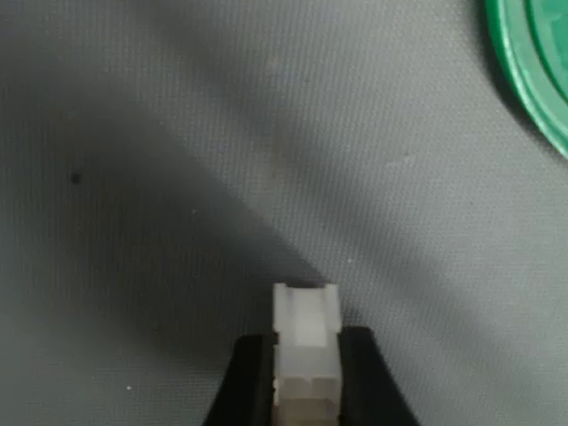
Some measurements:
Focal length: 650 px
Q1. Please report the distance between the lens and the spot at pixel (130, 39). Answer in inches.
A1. 3.9 in.

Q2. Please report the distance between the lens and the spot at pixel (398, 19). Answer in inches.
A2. 3.8 in.

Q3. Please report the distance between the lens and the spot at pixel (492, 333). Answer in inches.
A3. 4.8 in.

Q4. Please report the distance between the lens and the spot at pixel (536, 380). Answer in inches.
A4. 5.0 in.

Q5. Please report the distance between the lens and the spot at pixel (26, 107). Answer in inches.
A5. 4.1 in.

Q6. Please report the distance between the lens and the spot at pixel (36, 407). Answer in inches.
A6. 5.2 in.

